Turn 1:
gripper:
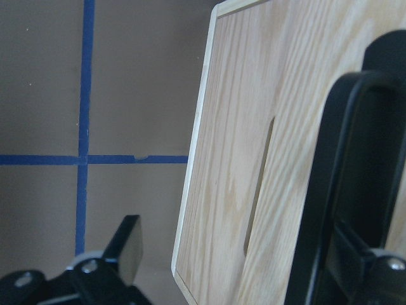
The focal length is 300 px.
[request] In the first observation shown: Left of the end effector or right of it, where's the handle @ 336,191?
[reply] Right
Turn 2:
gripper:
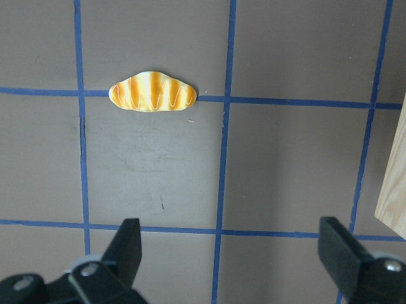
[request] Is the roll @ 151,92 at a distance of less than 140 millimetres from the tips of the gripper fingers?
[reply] No
